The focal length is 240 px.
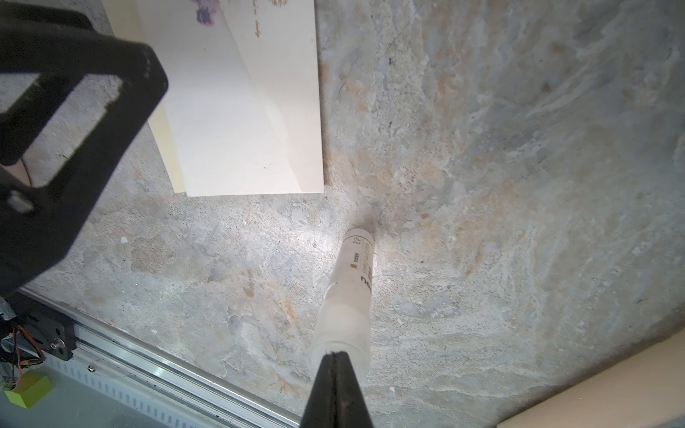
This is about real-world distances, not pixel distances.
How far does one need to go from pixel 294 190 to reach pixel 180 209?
0.11 m

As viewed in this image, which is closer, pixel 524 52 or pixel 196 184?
pixel 524 52

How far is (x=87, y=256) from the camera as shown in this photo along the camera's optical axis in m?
0.26

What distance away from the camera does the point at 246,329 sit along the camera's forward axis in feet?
0.83

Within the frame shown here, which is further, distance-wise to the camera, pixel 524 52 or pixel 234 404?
pixel 234 404

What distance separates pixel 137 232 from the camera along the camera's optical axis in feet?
0.77

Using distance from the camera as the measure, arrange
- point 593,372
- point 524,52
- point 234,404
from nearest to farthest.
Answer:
point 524,52 → point 593,372 → point 234,404

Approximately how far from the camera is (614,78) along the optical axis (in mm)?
130

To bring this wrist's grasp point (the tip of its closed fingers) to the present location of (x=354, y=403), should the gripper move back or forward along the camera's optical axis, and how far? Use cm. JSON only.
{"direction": "back", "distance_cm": 2.7}

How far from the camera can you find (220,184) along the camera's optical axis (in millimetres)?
185

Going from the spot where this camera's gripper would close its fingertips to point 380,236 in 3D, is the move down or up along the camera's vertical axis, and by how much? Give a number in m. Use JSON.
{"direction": "up", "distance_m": 0.046}

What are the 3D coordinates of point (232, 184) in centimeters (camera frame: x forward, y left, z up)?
(18.4, 7.5, 3.3)

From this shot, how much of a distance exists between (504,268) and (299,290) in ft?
0.55

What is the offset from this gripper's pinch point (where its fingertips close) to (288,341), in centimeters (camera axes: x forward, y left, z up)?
(15.3, 4.2, -5.6)

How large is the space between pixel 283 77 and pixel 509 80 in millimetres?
136

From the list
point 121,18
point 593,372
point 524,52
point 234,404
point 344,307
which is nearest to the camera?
point 344,307

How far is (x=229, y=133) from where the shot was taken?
171 mm

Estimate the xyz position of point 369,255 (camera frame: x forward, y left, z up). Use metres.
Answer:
(0.158, -0.026, -0.016)

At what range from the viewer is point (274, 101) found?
160 mm

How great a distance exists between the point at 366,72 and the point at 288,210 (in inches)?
4.20

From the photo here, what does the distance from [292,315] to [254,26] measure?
0.700ft

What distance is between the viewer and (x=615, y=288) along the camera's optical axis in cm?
16.8

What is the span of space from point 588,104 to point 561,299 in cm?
12.5

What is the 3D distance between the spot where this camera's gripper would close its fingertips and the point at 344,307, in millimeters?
25

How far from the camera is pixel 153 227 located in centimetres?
22.8

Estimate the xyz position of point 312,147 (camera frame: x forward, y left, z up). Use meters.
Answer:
(0.166, 0.012, 0.054)

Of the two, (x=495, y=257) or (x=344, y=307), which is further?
(x=495, y=257)
